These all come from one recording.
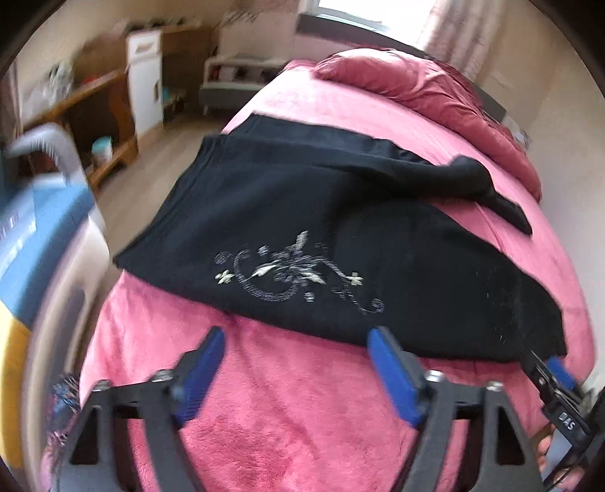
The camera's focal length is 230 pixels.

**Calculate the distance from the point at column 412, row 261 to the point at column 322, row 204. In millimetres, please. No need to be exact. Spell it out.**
One hundred eighteen millimetres.

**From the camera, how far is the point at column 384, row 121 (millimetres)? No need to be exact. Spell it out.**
Five hundred forty-five millimetres.

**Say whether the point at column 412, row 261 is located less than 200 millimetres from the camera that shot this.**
Nope.

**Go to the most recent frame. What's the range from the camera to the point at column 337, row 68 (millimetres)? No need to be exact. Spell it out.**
Seven hundred twenty-seven millimetres.

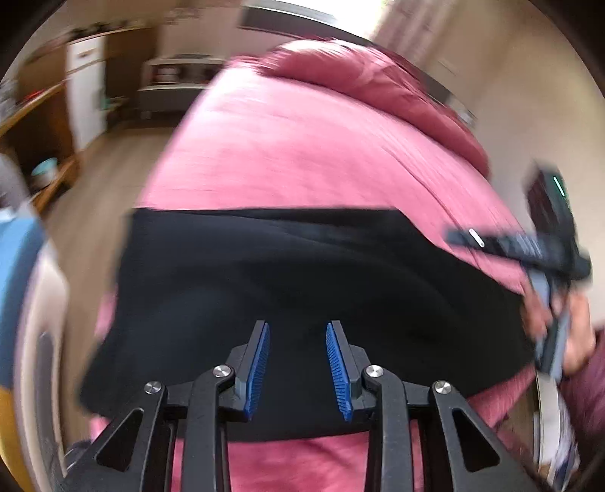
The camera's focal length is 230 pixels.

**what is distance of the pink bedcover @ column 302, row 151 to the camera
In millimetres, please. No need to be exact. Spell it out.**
Three hundred eighty-eight millimetres.

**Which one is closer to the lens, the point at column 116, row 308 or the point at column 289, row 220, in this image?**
The point at column 116, row 308.

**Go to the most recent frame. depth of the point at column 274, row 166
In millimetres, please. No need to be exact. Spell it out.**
Three hundred thirty-one millimetres.

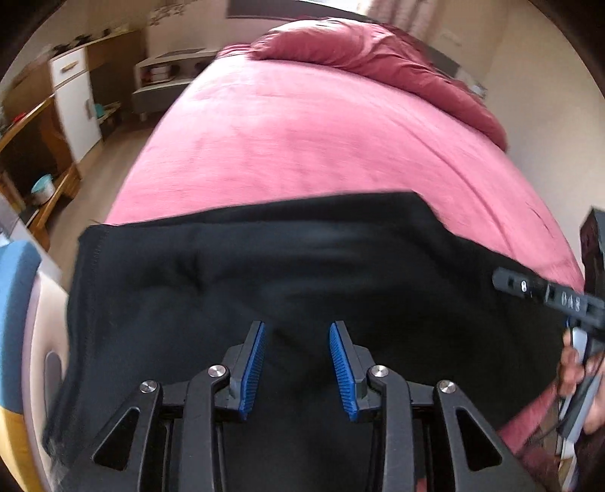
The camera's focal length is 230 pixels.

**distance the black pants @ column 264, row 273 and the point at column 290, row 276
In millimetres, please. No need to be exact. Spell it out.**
Eighteen millimetres.

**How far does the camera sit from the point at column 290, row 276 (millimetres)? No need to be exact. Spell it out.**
One hundred fifty-nine millimetres.

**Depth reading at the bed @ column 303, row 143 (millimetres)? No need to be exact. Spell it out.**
Two hundred seventy-five millimetres.

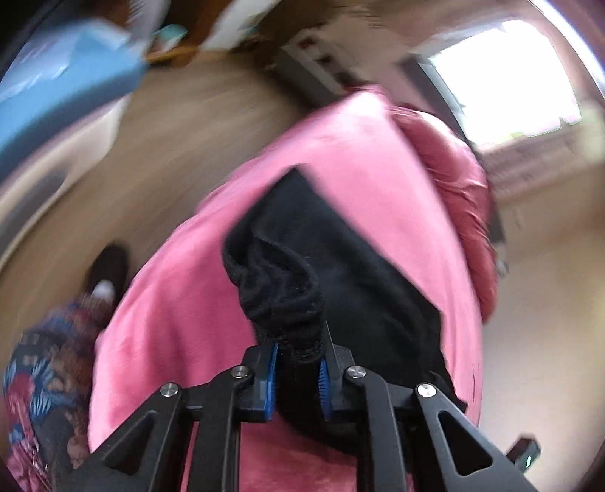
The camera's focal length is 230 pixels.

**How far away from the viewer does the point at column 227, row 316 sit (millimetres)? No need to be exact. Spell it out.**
One hundred forty-five millimetres.

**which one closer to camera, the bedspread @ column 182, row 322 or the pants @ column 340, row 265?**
The bedspread.

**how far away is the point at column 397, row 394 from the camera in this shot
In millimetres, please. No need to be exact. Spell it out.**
Sixty-six millimetres.

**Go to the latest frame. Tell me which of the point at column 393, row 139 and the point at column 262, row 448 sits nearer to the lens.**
The point at column 262, row 448.

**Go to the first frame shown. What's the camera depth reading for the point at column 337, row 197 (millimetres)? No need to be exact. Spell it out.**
Two hundred forty-six millimetres.

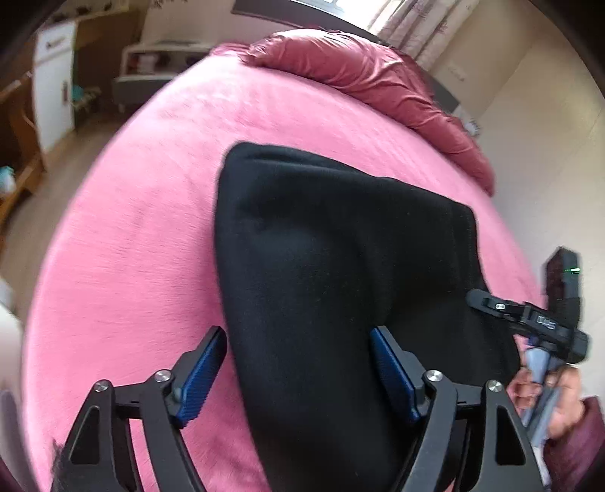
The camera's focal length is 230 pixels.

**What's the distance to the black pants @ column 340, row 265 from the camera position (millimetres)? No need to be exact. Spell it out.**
One hundred twenty-one millimetres.

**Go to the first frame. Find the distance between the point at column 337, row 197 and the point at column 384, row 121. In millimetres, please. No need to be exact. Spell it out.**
Four hundred ninety millimetres.

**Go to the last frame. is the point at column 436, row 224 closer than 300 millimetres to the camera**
Yep.

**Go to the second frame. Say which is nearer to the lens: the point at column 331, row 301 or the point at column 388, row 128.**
The point at column 331, row 301.

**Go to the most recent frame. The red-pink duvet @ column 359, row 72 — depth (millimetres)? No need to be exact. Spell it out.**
Six hundred twenty-eight millimetres.

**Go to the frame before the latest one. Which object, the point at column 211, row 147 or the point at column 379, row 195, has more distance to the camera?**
The point at column 211, row 147.

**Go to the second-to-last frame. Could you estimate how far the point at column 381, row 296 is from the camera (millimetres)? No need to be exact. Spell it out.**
Two hundred twenty-eight millimetres.

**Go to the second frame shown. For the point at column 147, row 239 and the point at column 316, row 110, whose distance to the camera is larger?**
The point at column 316, row 110.

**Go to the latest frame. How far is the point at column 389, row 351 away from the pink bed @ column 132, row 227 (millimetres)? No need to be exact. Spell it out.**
One hundred ninety-four millimetres.

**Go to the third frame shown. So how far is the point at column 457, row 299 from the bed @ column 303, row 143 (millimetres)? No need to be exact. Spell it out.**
Two hundred fifty-four millimetres.

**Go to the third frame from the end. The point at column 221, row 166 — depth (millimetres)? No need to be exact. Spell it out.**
Two hundred twenty-five millimetres.

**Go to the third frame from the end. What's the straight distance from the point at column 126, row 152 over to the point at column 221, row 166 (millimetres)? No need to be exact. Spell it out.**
One thousand two hundred six millimetres.

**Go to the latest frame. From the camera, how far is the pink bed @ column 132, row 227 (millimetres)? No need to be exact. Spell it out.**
One hundred fifty millimetres.

